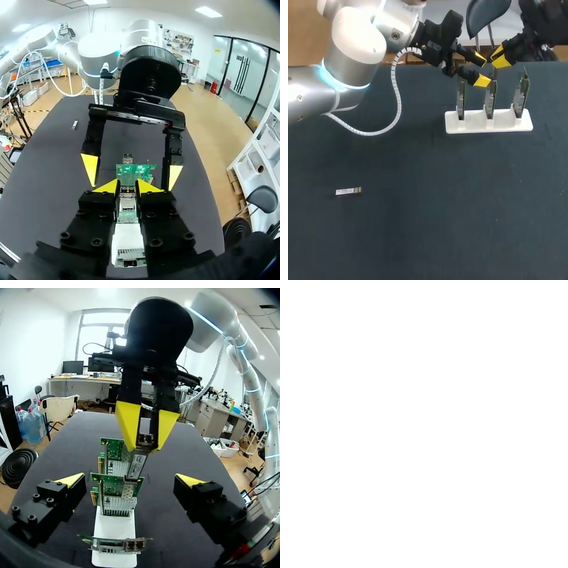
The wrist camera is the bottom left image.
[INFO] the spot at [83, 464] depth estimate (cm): 31.5
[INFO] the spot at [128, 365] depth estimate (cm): 12.6
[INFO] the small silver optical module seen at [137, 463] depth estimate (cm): 12.0
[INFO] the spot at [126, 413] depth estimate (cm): 11.3
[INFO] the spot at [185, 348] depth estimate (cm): 240.0
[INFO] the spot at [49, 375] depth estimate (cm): 203.4
